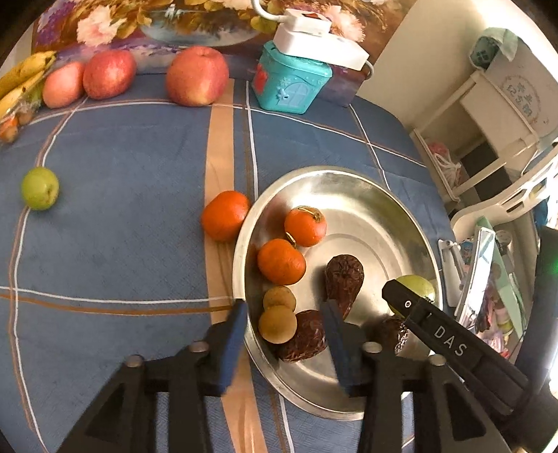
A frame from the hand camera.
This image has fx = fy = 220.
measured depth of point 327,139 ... 27.7 cm
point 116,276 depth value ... 12.8 cm
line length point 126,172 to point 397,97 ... 53.5 cm
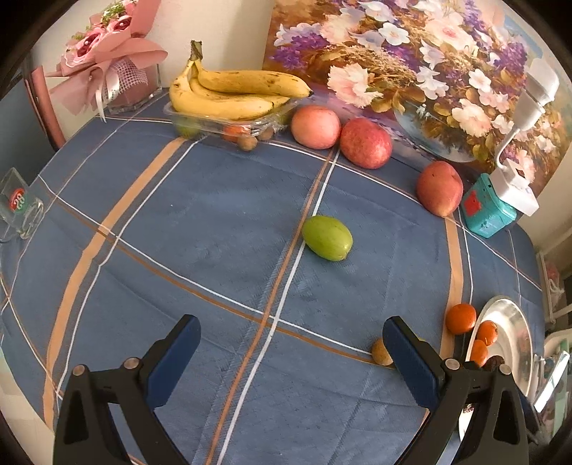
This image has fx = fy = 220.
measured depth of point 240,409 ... 14.4 cm
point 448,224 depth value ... 26.4 cm
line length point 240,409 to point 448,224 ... 34.8 cm
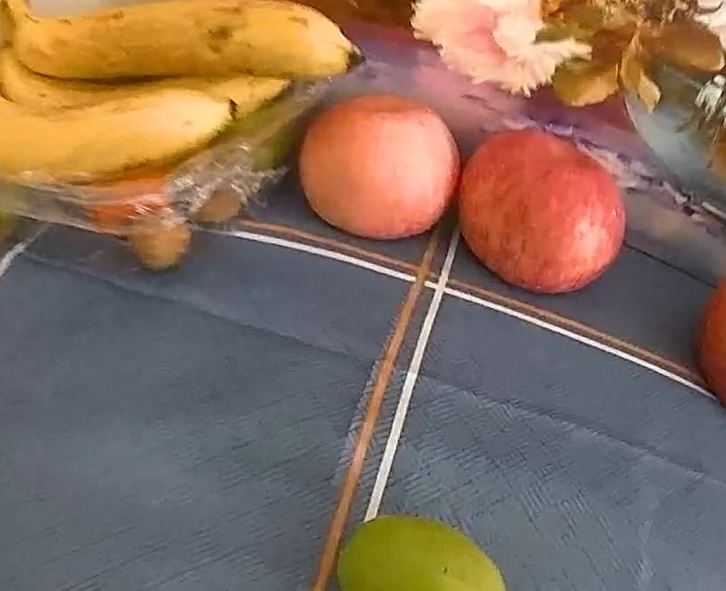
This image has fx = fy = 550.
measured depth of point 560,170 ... 21.7 cm
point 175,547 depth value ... 15.0 cm
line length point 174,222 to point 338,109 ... 8.6 cm
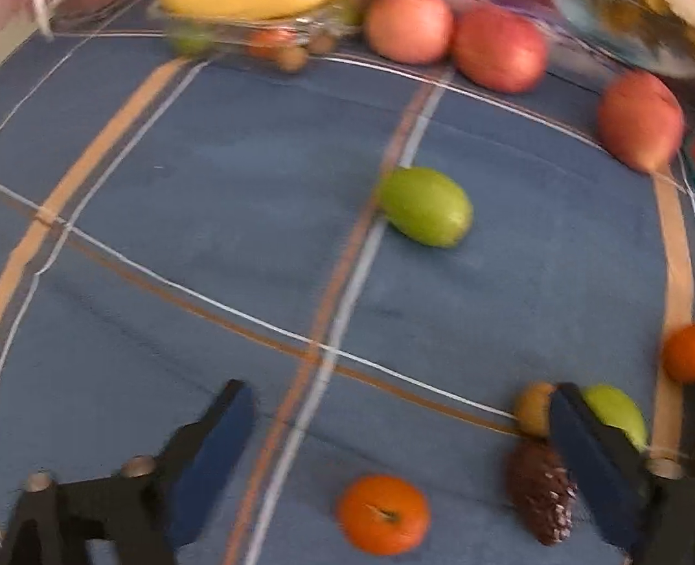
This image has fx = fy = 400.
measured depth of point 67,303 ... 19.8 cm
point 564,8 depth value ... 24.1 cm
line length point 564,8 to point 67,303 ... 43.0 cm
